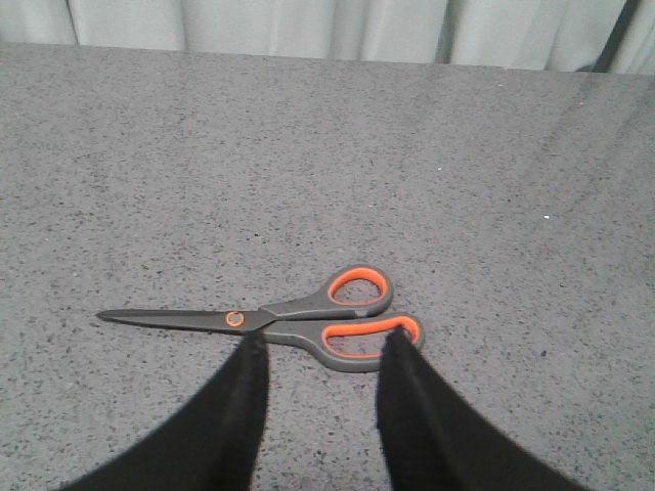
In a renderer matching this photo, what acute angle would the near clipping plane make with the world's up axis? 47°
